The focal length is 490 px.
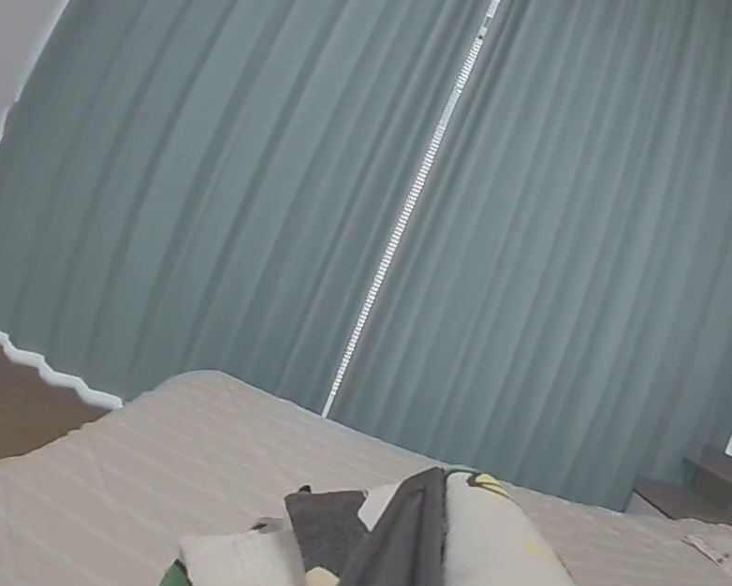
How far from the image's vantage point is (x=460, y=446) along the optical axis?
5.646ft

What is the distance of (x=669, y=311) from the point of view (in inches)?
66.24

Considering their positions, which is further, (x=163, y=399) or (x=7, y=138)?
(x=7, y=138)

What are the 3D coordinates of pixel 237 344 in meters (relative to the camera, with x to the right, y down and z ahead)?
(-0.459, 0.188, 1.739)

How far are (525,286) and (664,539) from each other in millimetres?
965

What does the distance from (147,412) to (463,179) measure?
1.25 m

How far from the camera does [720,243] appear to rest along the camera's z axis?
1.66 meters

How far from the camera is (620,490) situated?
1.73 metres

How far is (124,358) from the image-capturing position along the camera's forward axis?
1.77m

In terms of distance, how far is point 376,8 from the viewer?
166.5 cm

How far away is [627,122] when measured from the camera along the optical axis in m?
1.65

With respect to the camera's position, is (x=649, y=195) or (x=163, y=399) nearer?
(x=163, y=399)

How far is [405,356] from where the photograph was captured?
1.72m

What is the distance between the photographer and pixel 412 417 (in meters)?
1.72

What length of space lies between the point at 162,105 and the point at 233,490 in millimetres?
1465

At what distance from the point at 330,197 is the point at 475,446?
1032mm

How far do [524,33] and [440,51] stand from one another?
35.6 cm

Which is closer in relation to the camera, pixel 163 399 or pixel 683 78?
pixel 163 399

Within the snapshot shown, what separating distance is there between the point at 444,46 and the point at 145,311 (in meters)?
1.49

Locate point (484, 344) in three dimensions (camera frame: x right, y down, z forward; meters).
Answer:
(0.418, 0.191, 1.706)

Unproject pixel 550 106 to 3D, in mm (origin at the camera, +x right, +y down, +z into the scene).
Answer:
(693, -704, 1659)
